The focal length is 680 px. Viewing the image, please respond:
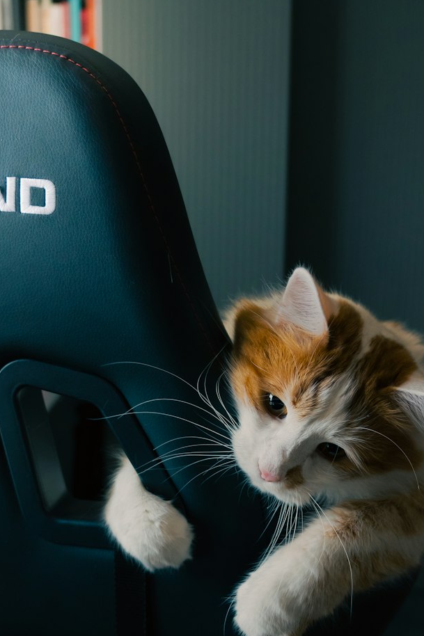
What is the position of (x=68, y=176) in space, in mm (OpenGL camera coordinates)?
(-101, 99, -493)

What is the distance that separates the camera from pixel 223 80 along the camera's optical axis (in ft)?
7.02

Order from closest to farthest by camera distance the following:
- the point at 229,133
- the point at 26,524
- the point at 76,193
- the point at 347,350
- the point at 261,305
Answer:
the point at 76,193 < the point at 26,524 < the point at 347,350 < the point at 261,305 < the point at 229,133

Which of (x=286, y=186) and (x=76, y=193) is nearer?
(x=76, y=193)

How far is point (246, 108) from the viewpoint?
216 cm

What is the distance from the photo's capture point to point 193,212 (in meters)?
2.21

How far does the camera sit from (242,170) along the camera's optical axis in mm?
2184

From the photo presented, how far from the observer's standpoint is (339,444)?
780mm

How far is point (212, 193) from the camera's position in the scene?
7.18 feet

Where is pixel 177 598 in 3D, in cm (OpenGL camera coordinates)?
(-3, -25, -59)

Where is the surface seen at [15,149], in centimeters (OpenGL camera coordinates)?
(-14, 12, -50)

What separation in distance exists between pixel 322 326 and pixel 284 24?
160cm

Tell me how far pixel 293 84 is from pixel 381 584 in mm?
1937

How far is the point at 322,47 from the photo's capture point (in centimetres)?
232

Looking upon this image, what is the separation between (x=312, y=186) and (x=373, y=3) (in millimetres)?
594

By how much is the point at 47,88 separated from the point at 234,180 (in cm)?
172

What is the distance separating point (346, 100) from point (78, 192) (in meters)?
2.02

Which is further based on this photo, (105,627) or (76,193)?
(105,627)

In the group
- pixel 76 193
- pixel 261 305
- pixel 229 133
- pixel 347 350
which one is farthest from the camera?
pixel 229 133

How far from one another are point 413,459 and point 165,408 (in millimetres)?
377

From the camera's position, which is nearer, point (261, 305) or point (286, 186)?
point (261, 305)

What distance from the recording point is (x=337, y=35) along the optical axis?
2310 millimetres

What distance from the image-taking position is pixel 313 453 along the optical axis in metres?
0.79
